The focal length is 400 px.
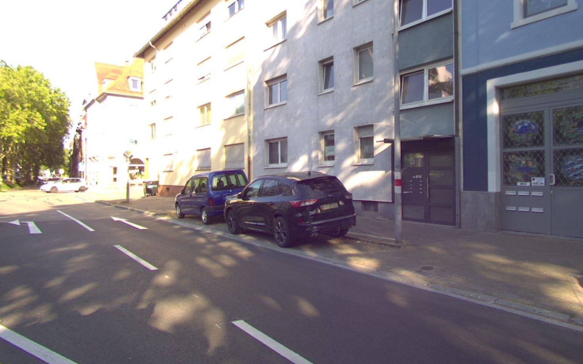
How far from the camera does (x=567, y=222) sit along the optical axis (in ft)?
28.8

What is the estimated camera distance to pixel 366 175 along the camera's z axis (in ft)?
44.5

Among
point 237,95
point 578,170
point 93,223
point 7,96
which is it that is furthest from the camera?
point 7,96

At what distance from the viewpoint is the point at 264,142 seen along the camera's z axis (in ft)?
62.7

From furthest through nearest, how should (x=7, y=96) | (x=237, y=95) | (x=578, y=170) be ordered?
(x=7, y=96) → (x=237, y=95) → (x=578, y=170)

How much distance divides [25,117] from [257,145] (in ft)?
130

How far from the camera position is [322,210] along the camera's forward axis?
28.9ft

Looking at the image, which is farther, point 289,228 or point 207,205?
point 207,205

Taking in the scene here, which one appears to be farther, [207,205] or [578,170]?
[207,205]

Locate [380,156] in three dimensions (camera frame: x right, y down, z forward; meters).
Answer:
(2.92, -0.82, 13.02)

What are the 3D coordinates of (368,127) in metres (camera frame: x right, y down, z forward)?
(2.68, -1.84, 13.66)

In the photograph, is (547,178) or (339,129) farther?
(339,129)

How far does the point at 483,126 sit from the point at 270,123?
34.2 feet

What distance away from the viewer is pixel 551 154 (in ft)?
29.5

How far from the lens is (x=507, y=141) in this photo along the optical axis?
388 inches

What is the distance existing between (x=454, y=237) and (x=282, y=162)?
10.3 meters

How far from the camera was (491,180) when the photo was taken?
9931 millimetres

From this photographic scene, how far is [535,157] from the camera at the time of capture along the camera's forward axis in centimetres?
933

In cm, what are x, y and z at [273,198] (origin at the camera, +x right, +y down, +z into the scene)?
(-40, 38, 953)

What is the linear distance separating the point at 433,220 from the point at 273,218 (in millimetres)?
5134

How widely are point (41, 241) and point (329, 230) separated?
665 cm

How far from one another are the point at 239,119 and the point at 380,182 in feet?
34.5

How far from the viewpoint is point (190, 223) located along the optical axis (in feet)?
47.7
